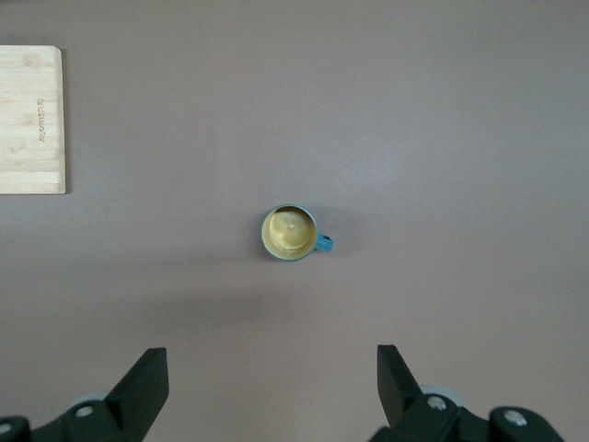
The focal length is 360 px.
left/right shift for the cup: right by 0.6 centimeters
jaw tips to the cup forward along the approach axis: 42.3 centimeters
